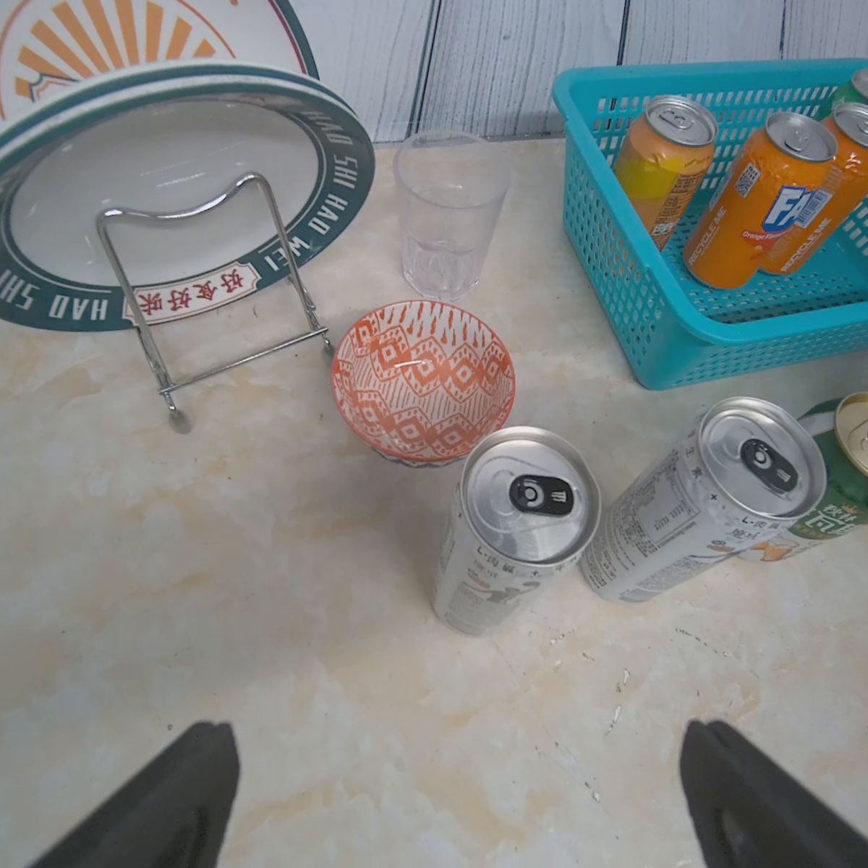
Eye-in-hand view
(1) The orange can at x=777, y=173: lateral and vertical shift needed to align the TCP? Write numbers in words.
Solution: Right by twenty-four centimetres / up by ten centimetres.
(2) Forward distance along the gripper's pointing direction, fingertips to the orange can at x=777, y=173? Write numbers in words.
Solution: Thirty-three centimetres.
